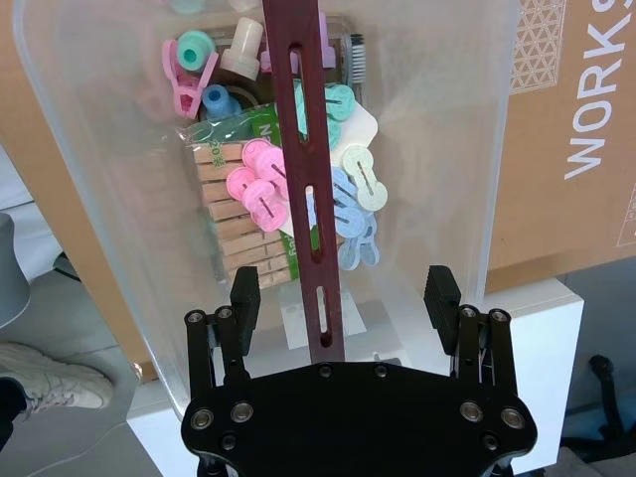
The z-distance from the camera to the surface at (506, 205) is 15 inches.
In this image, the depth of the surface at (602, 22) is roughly 12 inches.
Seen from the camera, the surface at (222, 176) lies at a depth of 11 inches.
